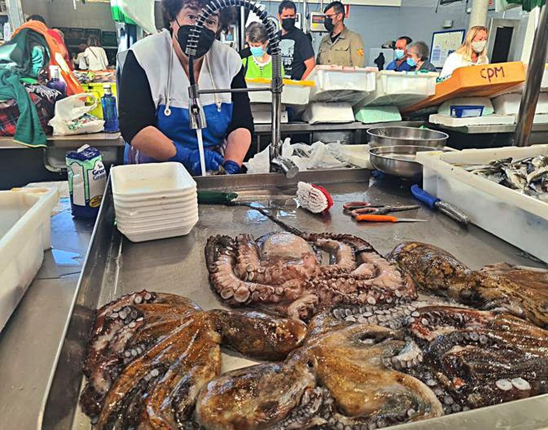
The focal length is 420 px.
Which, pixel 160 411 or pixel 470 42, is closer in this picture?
pixel 160 411

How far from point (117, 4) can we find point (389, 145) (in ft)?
10.4

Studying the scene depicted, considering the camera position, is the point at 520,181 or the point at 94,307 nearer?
the point at 94,307

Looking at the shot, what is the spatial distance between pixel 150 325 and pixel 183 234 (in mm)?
708

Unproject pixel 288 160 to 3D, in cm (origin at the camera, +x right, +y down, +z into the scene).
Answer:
(8, -31, 238)

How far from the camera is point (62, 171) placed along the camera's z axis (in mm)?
3982

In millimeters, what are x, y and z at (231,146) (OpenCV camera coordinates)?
(-287, -466, 2832)

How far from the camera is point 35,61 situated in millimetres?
4082

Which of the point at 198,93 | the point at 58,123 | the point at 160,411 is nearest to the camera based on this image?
the point at 160,411

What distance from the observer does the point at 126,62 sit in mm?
2551

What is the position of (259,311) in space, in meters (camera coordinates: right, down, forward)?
(-0.04, 0.27, 1.15)

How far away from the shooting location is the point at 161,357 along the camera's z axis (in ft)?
3.07

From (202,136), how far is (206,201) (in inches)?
31.0

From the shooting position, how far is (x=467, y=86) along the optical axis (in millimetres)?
4031

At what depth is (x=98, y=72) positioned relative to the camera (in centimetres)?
579

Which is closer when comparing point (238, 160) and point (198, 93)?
point (198, 93)

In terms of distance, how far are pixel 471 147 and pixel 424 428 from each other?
4501 millimetres

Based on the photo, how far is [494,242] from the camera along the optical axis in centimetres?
171

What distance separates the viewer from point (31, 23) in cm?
433

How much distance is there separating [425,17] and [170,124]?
10656 millimetres

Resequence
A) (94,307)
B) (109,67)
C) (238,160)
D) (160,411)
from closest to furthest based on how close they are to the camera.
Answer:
(160,411)
(94,307)
(238,160)
(109,67)

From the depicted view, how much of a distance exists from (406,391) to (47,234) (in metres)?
1.35

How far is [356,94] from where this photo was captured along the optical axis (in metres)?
4.25
